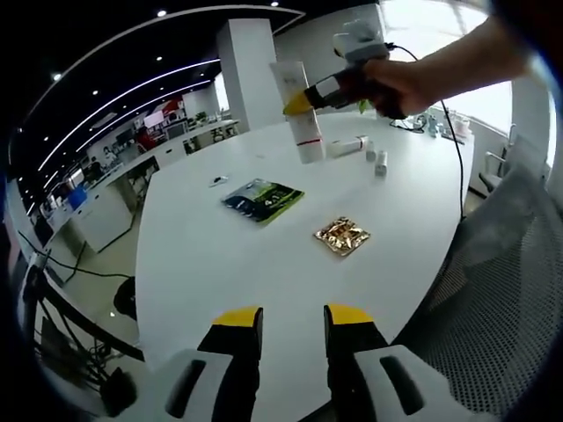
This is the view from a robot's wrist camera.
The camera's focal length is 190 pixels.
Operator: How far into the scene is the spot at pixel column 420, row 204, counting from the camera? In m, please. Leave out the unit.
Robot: 0.299
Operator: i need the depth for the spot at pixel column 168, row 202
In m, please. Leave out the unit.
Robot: 0.457
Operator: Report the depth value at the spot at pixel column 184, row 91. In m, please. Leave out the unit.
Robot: 4.176
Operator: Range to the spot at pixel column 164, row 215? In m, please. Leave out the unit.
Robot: 0.403
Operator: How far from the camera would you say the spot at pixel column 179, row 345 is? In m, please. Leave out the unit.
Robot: 0.158
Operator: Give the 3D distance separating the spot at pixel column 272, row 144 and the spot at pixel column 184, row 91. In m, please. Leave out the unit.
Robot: 6.242
